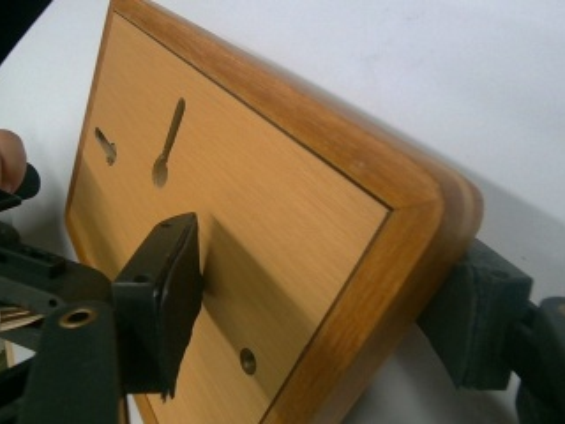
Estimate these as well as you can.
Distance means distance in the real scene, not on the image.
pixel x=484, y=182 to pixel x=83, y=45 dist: 33.1 cm
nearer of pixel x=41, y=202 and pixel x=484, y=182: pixel x=484, y=182
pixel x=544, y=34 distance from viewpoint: 13.7 cm
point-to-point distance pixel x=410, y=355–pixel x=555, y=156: 7.6 cm
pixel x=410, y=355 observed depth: 11.8 cm
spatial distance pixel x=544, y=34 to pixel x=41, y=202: 29.2 cm
